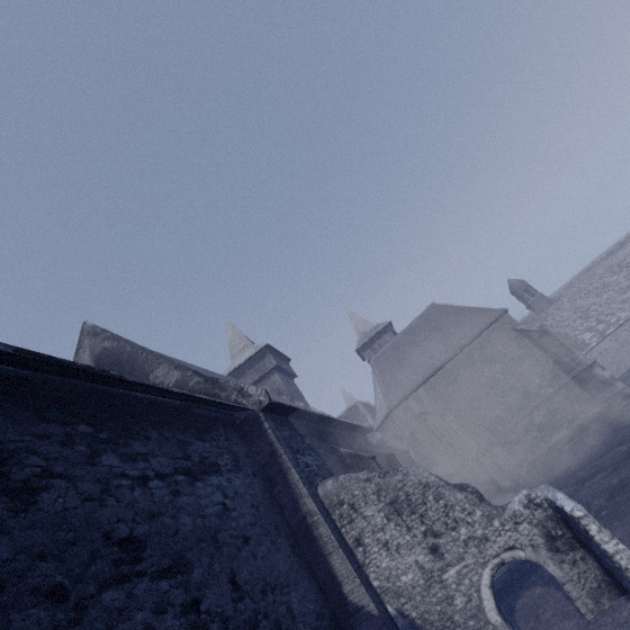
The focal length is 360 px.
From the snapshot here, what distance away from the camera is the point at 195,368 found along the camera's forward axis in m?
15.1

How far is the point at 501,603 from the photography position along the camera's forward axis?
29.7 ft

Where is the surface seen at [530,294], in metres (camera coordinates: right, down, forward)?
(23.71, -2.19, 39.01)

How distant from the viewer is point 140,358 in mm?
11323

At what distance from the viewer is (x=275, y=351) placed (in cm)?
2541

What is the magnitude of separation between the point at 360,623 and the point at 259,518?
2.86 m

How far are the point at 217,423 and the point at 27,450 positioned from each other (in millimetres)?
4482

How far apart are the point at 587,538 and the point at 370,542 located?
4.12 metres

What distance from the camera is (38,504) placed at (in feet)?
12.7

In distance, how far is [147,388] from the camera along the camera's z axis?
6.33 m

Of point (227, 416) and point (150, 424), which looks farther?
point (227, 416)

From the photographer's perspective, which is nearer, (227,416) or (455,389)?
(227,416)

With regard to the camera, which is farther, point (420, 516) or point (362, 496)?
point (362, 496)

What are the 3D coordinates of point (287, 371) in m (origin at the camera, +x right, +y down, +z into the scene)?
(-1.92, 4.07, 25.38)

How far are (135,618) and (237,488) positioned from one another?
340 centimetres

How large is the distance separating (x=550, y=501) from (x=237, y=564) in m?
5.82

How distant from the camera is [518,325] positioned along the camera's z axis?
22116 mm

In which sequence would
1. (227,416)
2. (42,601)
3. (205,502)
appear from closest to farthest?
(42,601) < (205,502) < (227,416)

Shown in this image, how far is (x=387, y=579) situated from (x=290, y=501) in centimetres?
258

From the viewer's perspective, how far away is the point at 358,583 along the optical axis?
7.27m

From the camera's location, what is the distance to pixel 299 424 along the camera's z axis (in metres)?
11.4

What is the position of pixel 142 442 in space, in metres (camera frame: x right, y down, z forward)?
(-2.78, 2.07, 5.86)

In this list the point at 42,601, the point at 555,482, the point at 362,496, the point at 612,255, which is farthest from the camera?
the point at 612,255
